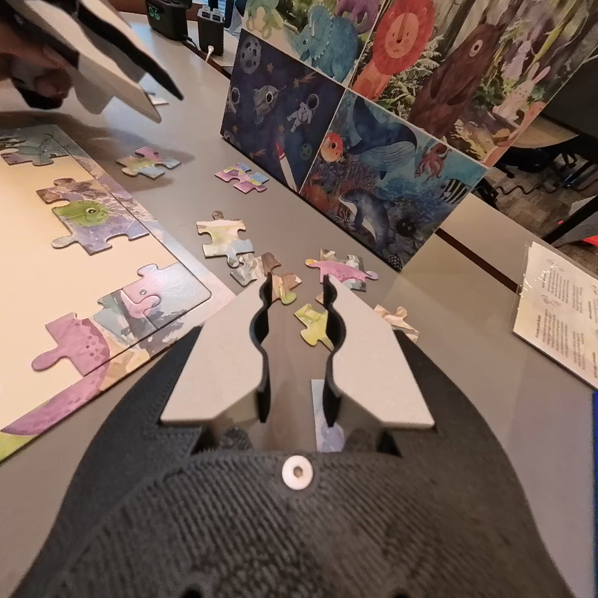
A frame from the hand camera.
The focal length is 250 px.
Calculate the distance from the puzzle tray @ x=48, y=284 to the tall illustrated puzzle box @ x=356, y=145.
approx. 28.4 centimeters
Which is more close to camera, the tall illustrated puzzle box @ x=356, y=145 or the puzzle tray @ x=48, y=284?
the puzzle tray
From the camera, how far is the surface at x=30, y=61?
approx. 22.3 centimeters
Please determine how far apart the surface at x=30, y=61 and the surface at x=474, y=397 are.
approx. 48.0 centimeters
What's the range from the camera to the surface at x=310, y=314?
approx. 21.3 centimeters
